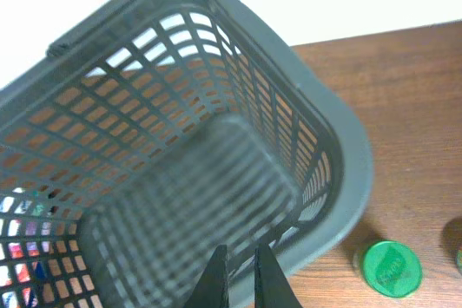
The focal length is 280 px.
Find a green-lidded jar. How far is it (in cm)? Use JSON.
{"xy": [386, 261], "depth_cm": 34.0}
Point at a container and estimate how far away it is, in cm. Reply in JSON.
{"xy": [177, 146], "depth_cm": 50.6}
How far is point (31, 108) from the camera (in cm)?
30.5
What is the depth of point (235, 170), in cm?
47.1
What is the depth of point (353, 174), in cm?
18.7
